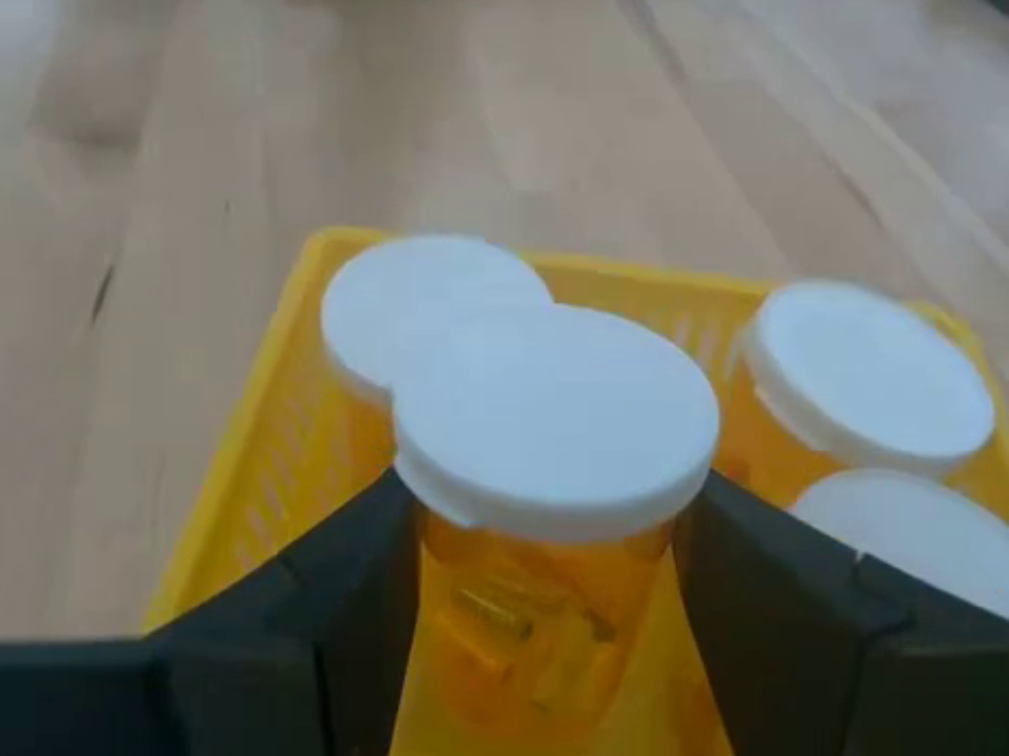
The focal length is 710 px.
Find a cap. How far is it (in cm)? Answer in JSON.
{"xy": [425, 278], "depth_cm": 14.2}
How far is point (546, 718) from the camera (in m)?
0.119
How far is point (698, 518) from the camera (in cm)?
9.2
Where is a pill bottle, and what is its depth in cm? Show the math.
Position in the image: (555, 408)
Edge pixels: (395, 462), (655, 571)
Size in pixels = sqrt((655 - 395)^2 + (571 - 462)^2) = 282 px
True size ≈ 4.0 cm
Depth = focal length * true size / size in pixels = 710 * 4.0 / 282 = 10.1 cm
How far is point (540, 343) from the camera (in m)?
0.111
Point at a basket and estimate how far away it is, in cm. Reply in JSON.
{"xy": [284, 475], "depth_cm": 13.6}
